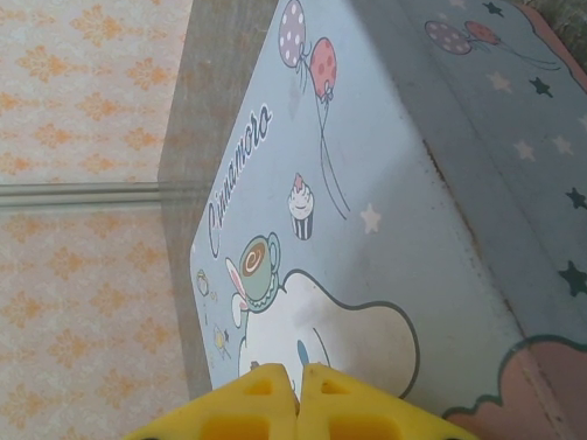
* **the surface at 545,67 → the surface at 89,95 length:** 63 cm
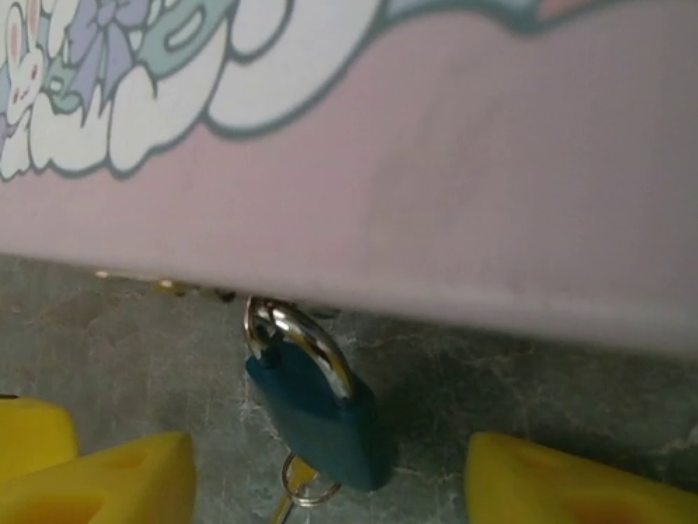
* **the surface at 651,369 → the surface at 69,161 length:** 9 cm
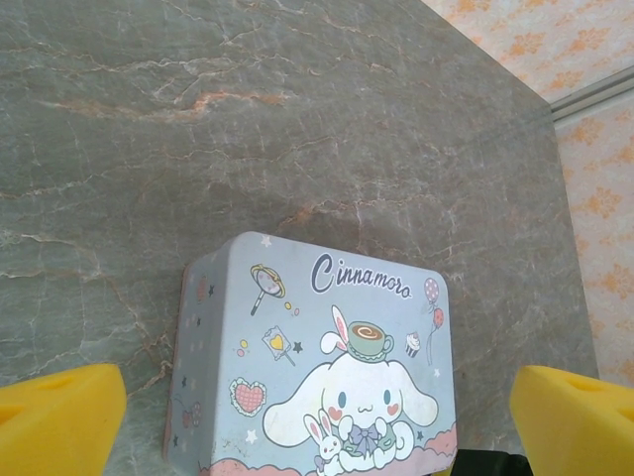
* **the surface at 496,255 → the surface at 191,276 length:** 40 cm
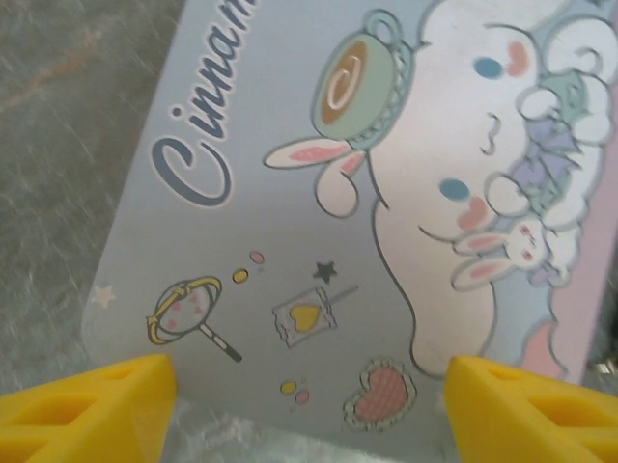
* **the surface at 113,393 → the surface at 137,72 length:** 15 cm
